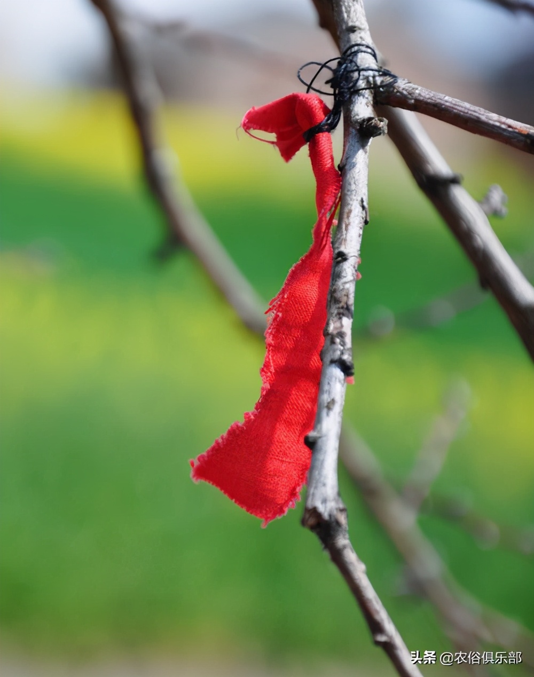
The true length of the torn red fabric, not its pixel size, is 10.4 cm.
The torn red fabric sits 22.7 cm from the camera.
